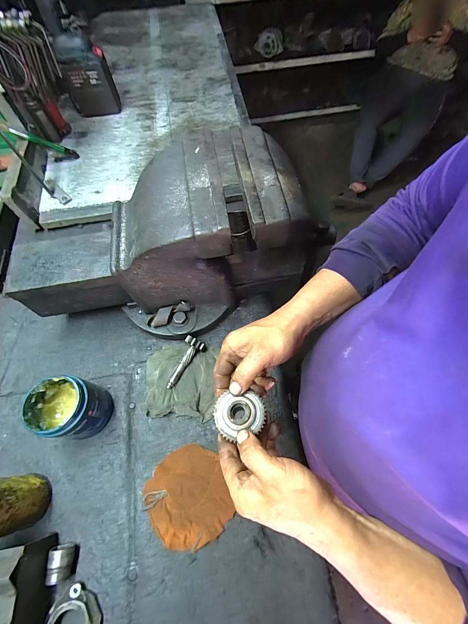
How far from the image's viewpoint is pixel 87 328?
0.602m

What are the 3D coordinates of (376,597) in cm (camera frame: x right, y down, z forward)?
(12.0, 23.9, 22.3)

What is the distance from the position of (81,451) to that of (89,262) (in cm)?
32.5

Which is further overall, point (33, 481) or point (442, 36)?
point (442, 36)

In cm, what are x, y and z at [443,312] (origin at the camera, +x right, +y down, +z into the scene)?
(16.1, 0.0, 20.2)

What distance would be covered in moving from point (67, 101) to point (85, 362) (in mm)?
846

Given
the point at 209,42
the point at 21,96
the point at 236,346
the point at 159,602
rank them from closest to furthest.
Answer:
the point at 236,346
the point at 159,602
the point at 21,96
the point at 209,42

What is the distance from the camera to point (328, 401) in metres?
0.294

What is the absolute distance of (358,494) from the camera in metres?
0.275

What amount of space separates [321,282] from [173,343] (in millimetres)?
334

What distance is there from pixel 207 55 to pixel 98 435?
1.244 m

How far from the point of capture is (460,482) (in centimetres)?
17.2

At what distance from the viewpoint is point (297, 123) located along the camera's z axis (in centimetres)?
211.5

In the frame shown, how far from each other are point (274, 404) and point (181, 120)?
85.0cm

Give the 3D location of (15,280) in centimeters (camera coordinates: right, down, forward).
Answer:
(-35.7, -5.1, 47.7)

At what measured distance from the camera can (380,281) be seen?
0.347 metres

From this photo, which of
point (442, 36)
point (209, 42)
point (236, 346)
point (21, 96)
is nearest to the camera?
point (236, 346)

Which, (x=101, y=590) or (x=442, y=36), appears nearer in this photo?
(x=101, y=590)

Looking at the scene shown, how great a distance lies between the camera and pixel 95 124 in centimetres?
86.5

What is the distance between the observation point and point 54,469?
486mm

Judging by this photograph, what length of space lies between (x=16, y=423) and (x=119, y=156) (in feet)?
2.255

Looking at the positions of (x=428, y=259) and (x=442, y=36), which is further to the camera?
(x=442, y=36)

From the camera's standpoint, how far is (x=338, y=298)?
0.352 meters
